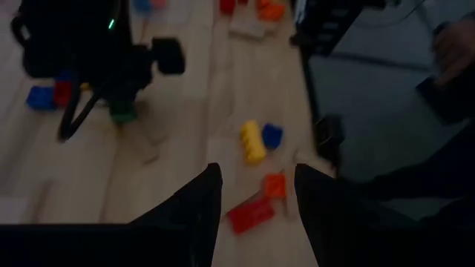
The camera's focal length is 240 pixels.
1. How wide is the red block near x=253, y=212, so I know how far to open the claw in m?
Approximately 0.033 m.
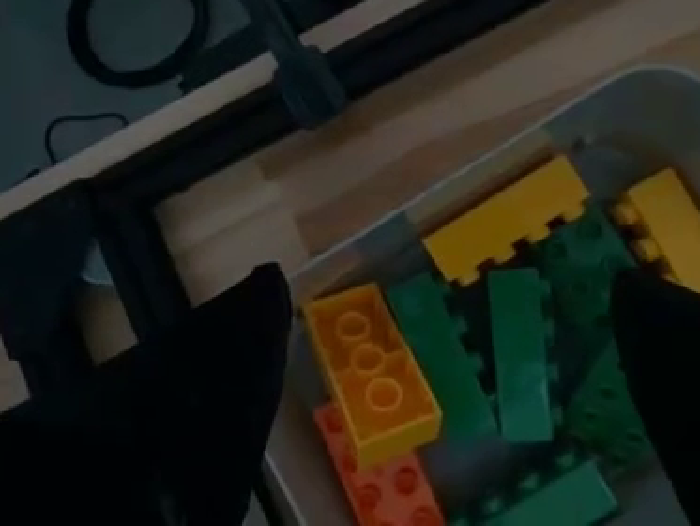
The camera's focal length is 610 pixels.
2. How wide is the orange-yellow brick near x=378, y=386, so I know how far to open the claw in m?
Approximately 0.032 m.
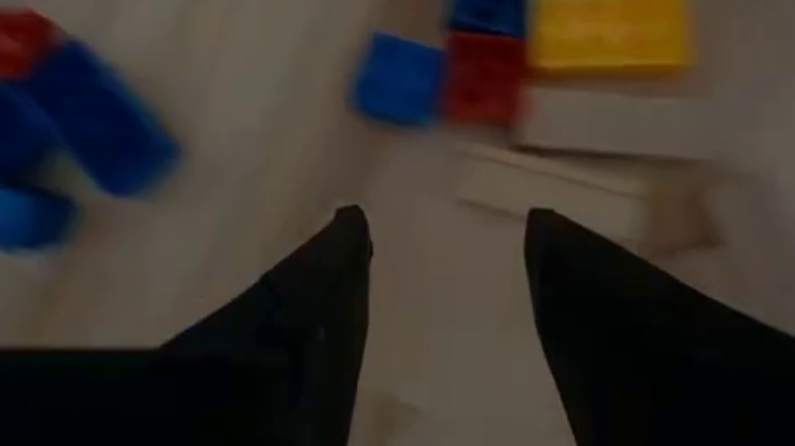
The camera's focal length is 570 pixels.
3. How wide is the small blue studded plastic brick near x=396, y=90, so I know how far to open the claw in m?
Approximately 0.033 m.
